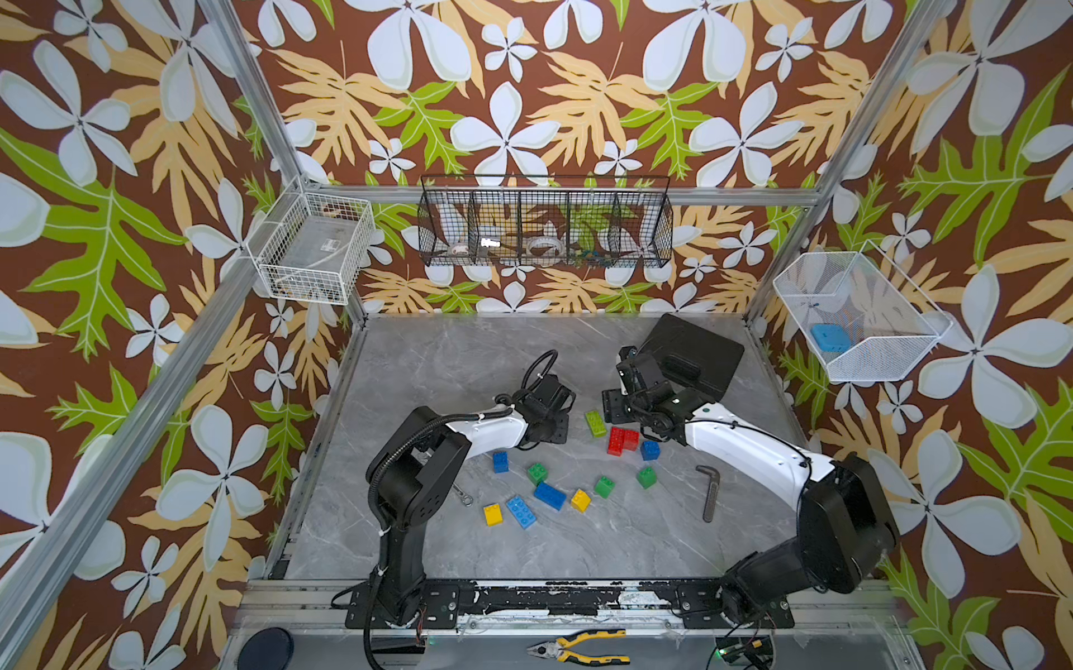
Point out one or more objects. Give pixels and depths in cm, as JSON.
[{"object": "dark blue long brick", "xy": [556, 498], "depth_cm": 87.7}, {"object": "red long brick", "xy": [620, 440], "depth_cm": 94.9}, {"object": "black wire basket", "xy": [575, 221], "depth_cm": 97.8}, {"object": "yellow square brick", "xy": [493, 515], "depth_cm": 84.7}, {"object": "blue object in basket", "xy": [830, 337], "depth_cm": 82.3}, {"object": "red square brick", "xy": [630, 439], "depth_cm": 93.9}]
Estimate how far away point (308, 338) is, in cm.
99.8
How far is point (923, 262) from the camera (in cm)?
69.9
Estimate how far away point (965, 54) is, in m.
0.646
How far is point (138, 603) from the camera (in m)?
0.556
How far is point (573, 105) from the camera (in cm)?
81.7
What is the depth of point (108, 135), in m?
0.521
